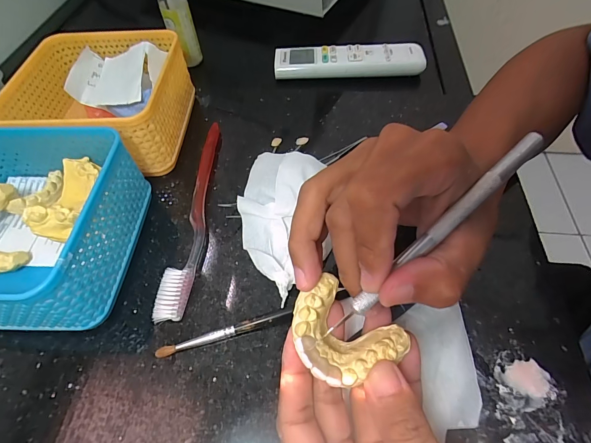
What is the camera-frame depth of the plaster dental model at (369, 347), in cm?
15.5
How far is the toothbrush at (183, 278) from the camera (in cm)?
26.6
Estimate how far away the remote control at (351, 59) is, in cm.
40.2
